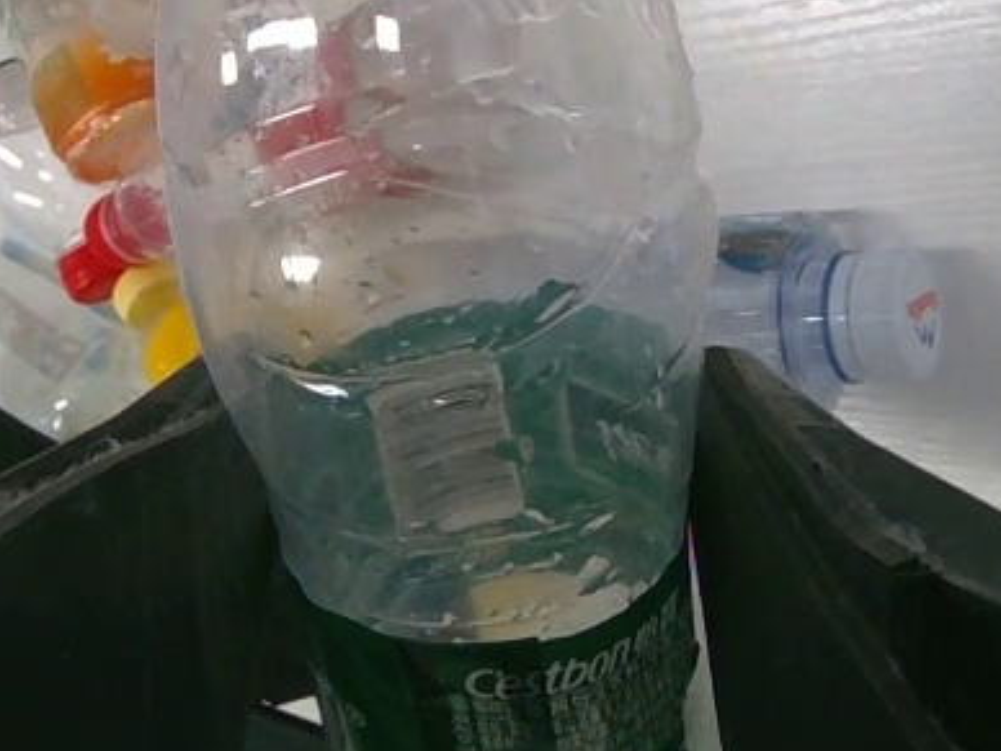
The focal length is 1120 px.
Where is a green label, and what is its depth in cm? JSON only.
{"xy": [509, 741], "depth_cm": 11.4}
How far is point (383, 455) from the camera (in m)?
0.113
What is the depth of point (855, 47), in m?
0.298
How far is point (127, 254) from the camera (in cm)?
44.8
